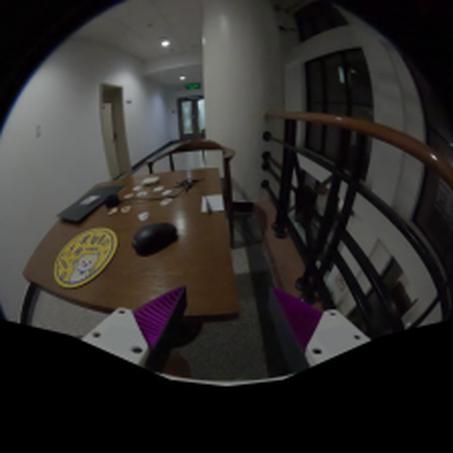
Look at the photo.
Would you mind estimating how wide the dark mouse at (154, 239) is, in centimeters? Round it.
I'd estimate 6 cm.
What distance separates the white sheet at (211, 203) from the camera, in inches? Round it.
Close to 21 in.
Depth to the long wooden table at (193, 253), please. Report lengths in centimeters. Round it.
That's 35 cm.
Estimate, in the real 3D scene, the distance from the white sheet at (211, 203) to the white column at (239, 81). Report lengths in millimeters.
Roughly 1364 mm in a straight line.
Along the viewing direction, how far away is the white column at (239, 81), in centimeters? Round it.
Depth: 116 cm.
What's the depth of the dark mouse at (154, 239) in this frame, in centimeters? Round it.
The camera is 35 cm from the dark mouse at (154, 239).
